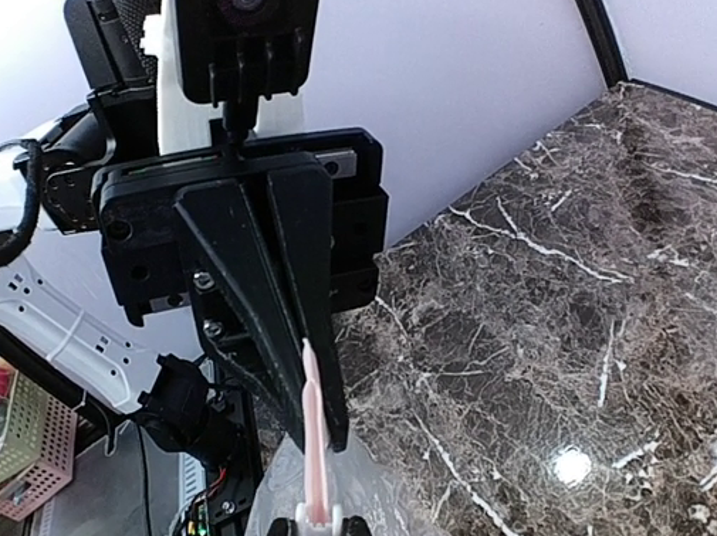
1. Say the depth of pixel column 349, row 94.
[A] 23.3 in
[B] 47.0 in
[A]
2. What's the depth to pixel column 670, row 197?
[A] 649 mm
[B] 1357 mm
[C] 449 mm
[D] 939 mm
[C]
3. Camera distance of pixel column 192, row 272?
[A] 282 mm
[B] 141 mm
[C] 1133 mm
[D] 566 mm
[B]
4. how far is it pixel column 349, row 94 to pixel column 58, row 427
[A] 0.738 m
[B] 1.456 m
[A]
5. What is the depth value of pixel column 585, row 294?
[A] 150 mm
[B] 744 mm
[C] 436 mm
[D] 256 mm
[C]
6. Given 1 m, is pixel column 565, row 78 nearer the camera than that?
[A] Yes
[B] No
[A]
